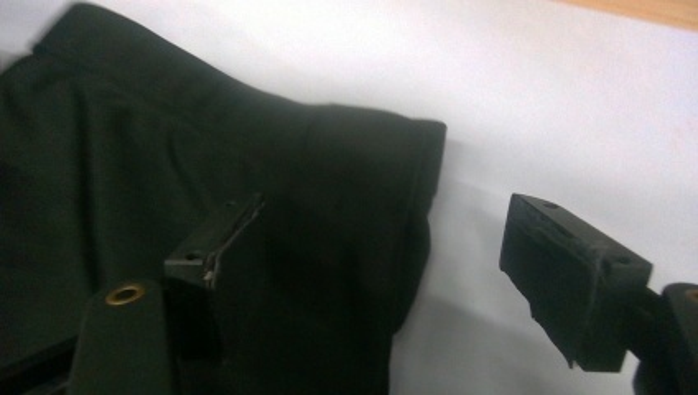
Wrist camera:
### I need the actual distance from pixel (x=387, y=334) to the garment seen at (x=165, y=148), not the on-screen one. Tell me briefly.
11.1 cm

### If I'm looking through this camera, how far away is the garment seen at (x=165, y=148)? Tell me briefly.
Roughly 14.3 cm from the viewpoint.

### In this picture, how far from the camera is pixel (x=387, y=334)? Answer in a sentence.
Pixel (x=387, y=334) sits about 9.5 cm away.

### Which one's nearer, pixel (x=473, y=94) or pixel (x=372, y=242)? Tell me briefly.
pixel (x=372, y=242)

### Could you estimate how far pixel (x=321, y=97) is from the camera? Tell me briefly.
15.0 cm from the camera.

